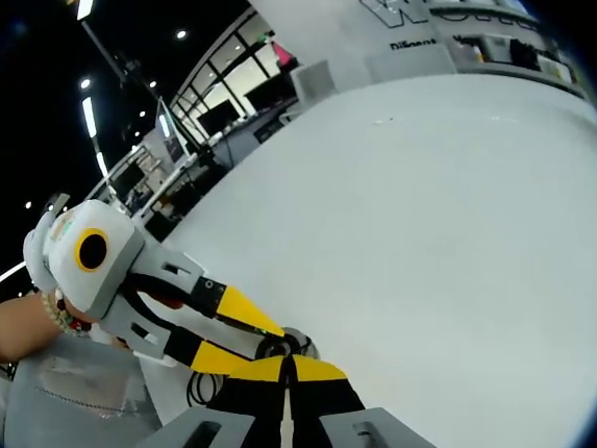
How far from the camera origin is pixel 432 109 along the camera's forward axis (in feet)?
1.129

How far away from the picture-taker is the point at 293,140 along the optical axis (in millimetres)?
584

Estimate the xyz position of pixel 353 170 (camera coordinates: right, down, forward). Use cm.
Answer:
(7.7, -7.6, 29.6)

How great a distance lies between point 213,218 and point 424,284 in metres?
0.403

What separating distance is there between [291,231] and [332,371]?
18.8 cm

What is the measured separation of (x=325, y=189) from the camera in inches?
11.46

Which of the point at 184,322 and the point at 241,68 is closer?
the point at 184,322

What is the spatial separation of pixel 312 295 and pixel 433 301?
9.7cm

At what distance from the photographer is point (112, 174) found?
3.584m

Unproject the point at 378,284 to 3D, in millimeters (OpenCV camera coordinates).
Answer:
(60, 44, 152)

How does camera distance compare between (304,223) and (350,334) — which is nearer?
(350,334)

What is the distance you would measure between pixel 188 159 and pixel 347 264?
612 millimetres

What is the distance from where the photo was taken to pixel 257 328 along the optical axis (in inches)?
4.96

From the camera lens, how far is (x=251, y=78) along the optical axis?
9.863 ft

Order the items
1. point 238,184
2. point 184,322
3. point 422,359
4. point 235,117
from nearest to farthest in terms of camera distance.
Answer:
point 422,359
point 184,322
point 238,184
point 235,117

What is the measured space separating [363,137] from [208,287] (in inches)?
14.27

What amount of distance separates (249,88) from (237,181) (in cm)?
351.0

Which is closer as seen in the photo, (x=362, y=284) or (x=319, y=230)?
(x=362, y=284)

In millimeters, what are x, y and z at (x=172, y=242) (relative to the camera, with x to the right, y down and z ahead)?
(-308, 39, 475)

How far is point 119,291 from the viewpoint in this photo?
0.116m

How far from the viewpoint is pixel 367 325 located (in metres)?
0.132

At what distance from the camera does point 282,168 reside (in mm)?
438

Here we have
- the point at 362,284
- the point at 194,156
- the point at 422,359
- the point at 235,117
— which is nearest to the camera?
the point at 422,359
